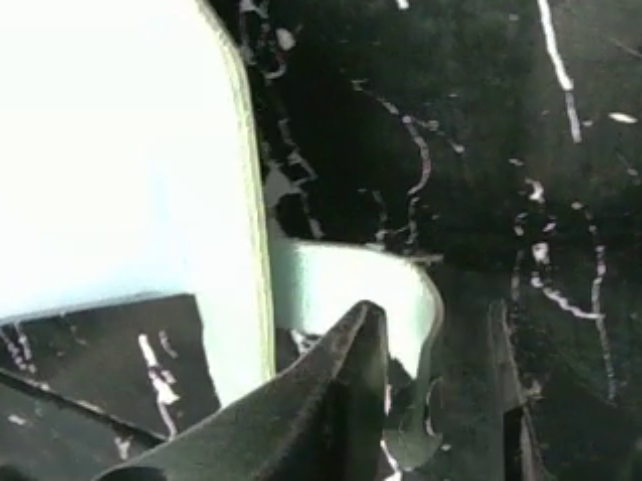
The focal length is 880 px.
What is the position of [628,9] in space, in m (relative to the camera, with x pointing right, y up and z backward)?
(0.052, 0.039, -0.140)

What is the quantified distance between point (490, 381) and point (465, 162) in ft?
0.18

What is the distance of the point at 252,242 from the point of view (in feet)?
0.58

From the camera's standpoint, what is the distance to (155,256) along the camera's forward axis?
0.24 meters

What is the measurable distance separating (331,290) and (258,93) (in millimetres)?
54

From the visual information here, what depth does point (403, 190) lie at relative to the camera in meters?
0.19

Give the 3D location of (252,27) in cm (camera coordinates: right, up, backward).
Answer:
(-1.4, 4.8, -20.1)

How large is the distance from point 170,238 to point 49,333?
0.12m

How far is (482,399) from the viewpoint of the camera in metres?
0.21

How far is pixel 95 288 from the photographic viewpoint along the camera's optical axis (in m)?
0.24

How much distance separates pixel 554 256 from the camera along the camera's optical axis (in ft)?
0.57

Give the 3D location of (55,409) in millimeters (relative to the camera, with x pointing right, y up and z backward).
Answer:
(-103, -67, -373)

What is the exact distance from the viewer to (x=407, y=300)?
175 millimetres

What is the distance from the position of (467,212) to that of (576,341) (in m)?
0.04

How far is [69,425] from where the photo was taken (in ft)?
1.22

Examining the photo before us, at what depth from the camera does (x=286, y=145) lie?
0.694 feet

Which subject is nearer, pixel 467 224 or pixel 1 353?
pixel 467 224

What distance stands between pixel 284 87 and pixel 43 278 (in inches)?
3.23
